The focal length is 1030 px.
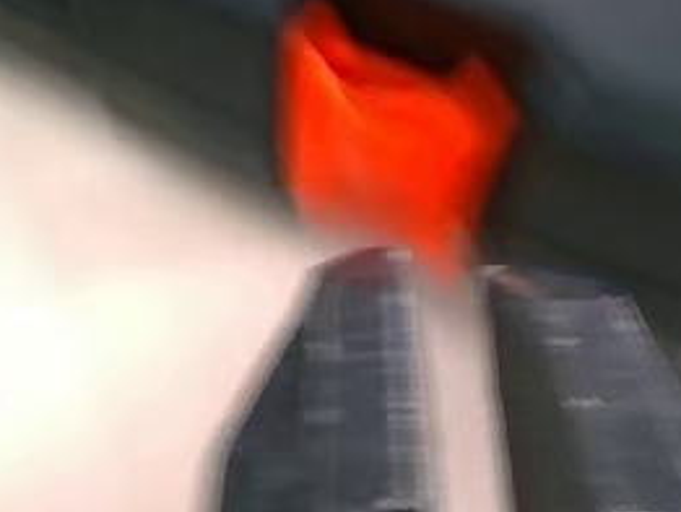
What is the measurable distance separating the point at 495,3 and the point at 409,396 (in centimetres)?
7.3

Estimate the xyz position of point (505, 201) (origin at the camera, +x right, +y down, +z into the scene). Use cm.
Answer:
(2.3, -0.8, 14.6)

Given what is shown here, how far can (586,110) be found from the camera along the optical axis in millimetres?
130

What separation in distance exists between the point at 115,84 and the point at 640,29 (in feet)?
0.29

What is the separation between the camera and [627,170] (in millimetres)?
133

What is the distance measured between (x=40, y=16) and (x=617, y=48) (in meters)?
0.09

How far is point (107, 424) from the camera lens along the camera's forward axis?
0.17m

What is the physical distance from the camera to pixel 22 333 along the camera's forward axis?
0.587 feet

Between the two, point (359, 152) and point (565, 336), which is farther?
point (359, 152)

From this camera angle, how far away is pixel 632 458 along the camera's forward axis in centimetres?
6.8

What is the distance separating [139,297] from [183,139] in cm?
3.4

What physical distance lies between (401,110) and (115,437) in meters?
0.07

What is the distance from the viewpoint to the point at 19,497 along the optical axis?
16.5 centimetres

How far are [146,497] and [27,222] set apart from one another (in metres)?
0.06

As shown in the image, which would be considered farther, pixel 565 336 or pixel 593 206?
pixel 593 206

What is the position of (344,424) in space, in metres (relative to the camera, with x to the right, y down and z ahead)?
(0.000, 0.012, 0.072)

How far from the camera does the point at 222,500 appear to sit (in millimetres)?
72

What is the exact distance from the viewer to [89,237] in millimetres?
189

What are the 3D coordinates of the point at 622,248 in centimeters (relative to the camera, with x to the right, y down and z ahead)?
(3.9, -0.1, 14.3)

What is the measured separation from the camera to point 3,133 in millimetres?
200

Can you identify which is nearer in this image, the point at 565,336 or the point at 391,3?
the point at 565,336
